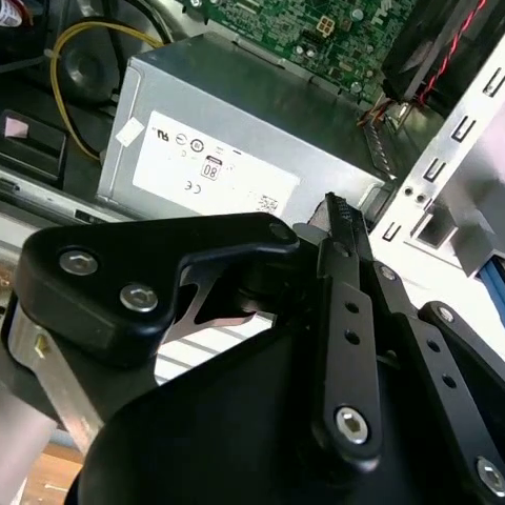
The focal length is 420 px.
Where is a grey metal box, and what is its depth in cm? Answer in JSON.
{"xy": [220, 134], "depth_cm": 20.3}
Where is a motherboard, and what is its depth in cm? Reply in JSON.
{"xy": [340, 39], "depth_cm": 30.5}
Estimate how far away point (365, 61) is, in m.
0.31
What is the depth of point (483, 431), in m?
0.08
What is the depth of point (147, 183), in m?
0.22
